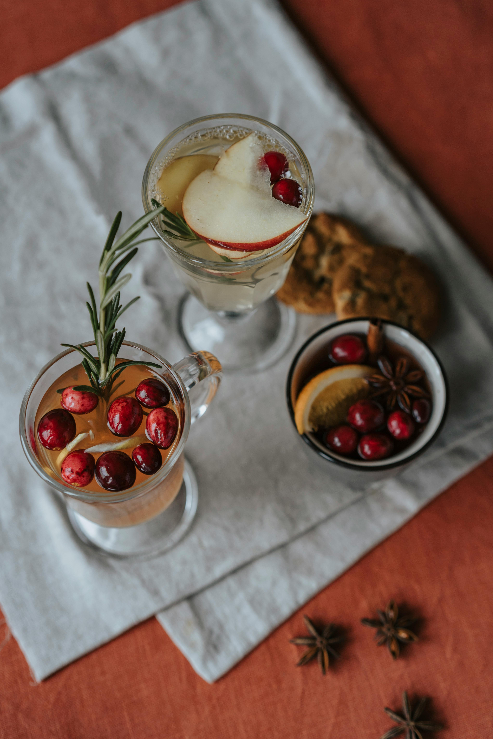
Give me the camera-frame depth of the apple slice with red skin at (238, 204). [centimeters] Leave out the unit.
38

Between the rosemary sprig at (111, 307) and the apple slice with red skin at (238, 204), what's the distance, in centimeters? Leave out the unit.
8

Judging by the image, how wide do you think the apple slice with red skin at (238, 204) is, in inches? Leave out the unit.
2

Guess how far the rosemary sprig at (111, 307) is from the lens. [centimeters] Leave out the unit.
36

